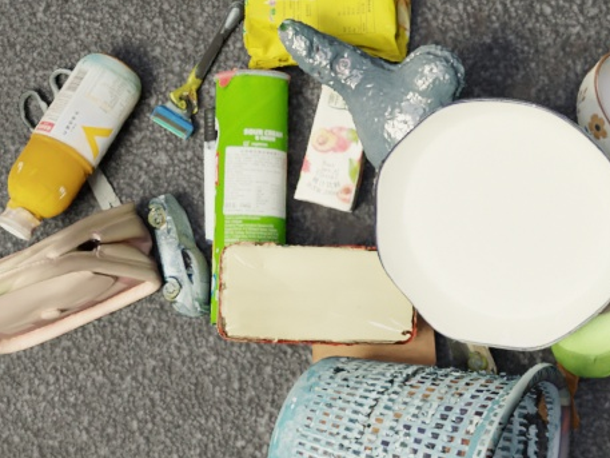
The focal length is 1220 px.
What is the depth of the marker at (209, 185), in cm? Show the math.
Opposite edges: (211, 140), (209, 242)
Real span parallel to the image plane ≈ 9.7 cm
Span in the image = √((211 - 209)² + (242 - 140)²) = 102 px
Depth = focal length × real span / span in the image = 1220 × 9.7 / 102 = 116.0 cm
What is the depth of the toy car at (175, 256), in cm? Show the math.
Opposite edges: (167, 193), (193, 317)
Real span parallel to the image plane ≈ 11.8 cm
Span in the image = √((193 - 167)² + (317 - 193)²) = 127 px
Depth = focal length × real span / span in the image = 1220 × 11.8 / 127 = 113.4 cm
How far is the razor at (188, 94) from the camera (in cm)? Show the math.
Opposite edges: (243, 7), (155, 123)
Real span parallel to the image plane ≈ 14.0 cm
Span in the image = √((243 - 155)² + (123 - 7)²) = 146 px
Depth = focal length × real span / span in the image = 1220 × 14.0 / 146 = 117.0 cm
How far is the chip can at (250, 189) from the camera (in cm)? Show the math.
Opposite edges: (223, 71), (219, 282)
Real span parallel to the image plane ≈ 19.4 cm
Span in the image = √((223 - 219)² + (282 - 71)²) = 211 px
Depth = focal length × real span / span in the image = 1220 × 19.4 / 211 = 112.2 cm
